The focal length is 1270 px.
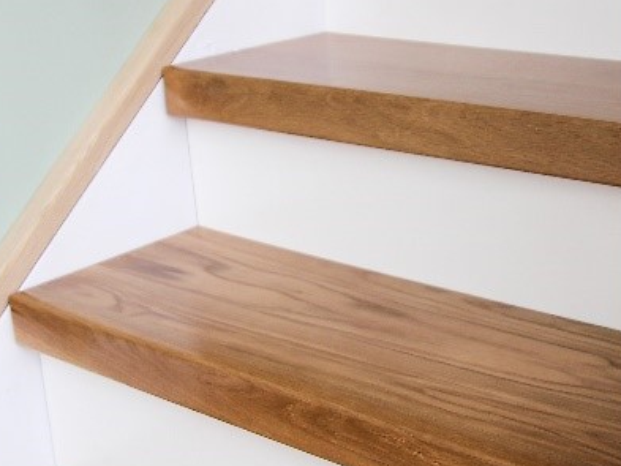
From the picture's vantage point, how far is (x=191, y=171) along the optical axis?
5.12 feet

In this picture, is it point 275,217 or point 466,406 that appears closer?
point 466,406

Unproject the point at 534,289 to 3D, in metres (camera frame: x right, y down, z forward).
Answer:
(0.22, 0.06, 1.21)

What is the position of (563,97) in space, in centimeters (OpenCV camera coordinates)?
(24, -13, 119)

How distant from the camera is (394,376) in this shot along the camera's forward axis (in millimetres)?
1102

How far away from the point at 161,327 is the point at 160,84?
0.36 meters

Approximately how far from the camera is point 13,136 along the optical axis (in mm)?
1418

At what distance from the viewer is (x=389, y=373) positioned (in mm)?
1109

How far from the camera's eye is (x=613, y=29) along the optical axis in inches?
53.2

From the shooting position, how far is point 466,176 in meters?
1.23

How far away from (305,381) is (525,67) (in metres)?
0.45

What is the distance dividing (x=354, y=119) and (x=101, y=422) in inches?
16.9

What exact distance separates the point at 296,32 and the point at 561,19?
0.39 metres

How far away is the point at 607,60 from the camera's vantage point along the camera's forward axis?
1.36 meters

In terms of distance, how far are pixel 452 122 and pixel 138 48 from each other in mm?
469

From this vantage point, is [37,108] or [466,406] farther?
[37,108]

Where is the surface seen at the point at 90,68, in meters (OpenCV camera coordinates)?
(-0.24, -0.19, 1.47)

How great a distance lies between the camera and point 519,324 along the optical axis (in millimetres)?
1189

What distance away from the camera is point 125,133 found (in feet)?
4.88

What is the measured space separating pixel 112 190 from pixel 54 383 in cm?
23

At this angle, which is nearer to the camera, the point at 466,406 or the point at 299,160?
the point at 466,406
